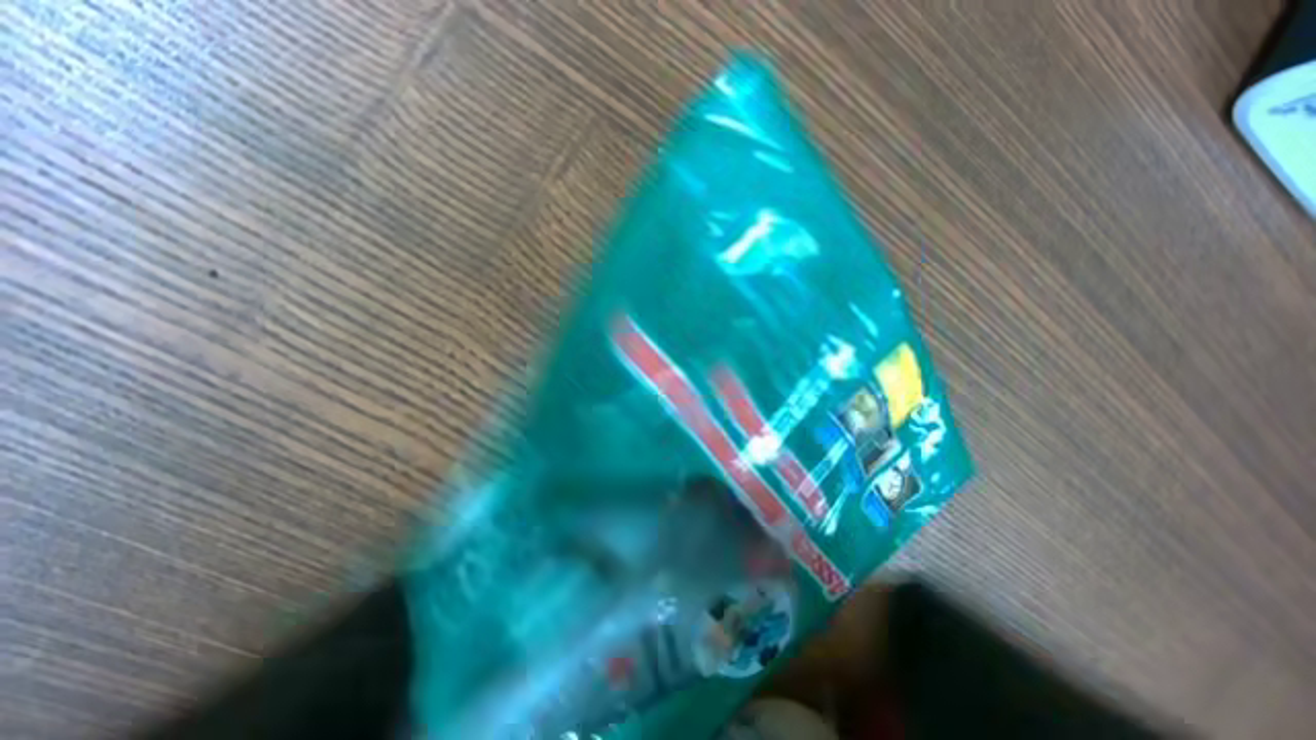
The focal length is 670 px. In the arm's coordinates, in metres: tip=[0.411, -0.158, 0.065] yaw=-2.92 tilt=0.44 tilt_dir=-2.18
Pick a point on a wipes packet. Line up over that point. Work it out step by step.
Wipes packet: at (728, 459)
Going straight down, the gripper lands at: (565, 475)
Offset right in the picture ≈ 0.040 m
Offset up in the picture ≈ 0.001 m
Picture right, in the arm's axes = (cos(yaw), sin(yaw)) = (cos(-2.92), sin(-2.92)) = (-0.976, -0.220)
Picture up, in the arm's axes = (-sin(yaw), cos(yaw)) = (0.220, -0.976)
Move = offset right × picture right + offset up × picture up = 0.040 × (-0.976, -0.220) + 0.001 × (0.220, -0.976) = (-0.039, -0.010) m
New position = tip + move = (0.411, -0.158) + (-0.039, -0.010) = (0.372, -0.168) m
Length of the move = √((-0.039)² + (-0.010)²) = 0.040 m
Lined up before moving (within 0.02 m)? 0.040 ≥ 0.02, so no
